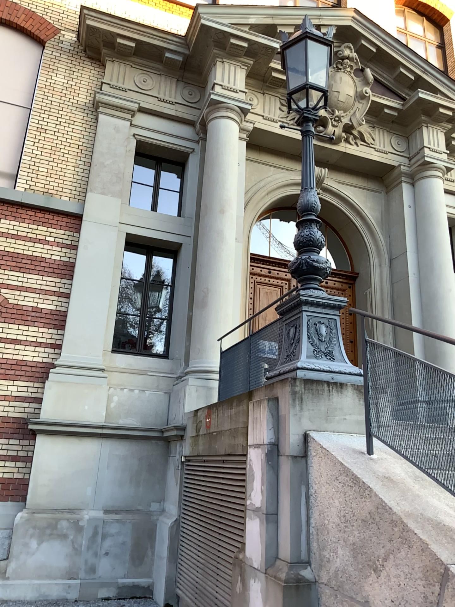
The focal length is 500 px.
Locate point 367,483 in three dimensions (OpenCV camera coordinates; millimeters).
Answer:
(809, 1073, 2889)

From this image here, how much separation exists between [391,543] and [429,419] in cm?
73

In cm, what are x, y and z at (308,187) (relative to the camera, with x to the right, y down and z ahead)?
(77, -103, 474)

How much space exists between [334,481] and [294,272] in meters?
1.93

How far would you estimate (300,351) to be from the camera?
4.07 m

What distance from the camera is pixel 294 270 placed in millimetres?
4555

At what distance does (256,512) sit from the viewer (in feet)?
11.6

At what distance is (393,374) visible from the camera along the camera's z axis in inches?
129

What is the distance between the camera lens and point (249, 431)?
3.91m

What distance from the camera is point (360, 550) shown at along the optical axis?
2840 millimetres

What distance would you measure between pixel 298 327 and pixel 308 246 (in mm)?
782

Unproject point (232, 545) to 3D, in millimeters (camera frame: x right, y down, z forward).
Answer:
(50, 2186, 4426)

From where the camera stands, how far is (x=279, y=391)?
385 centimetres

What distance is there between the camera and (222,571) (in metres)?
4.51

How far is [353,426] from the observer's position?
3.67 meters
